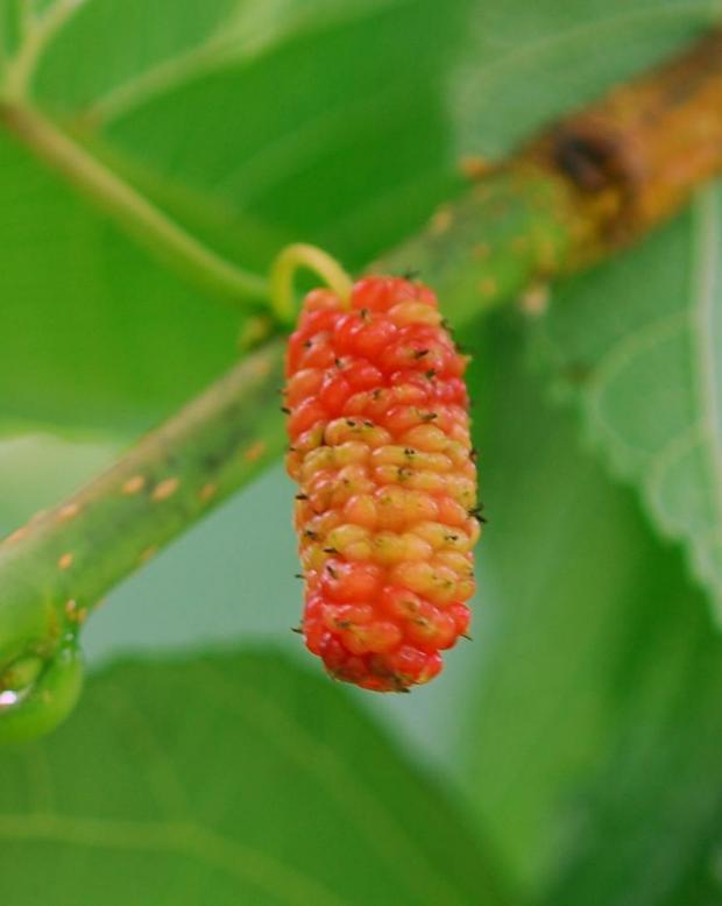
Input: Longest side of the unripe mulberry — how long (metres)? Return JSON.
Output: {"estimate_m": 0.023}
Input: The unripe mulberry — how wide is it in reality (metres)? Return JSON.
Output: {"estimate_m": 0.010}
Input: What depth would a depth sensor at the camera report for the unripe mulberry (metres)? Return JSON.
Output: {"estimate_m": 0.124}
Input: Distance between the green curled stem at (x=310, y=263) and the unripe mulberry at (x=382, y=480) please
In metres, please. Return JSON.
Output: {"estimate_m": 0.022}
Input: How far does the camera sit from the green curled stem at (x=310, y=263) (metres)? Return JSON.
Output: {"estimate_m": 0.141}
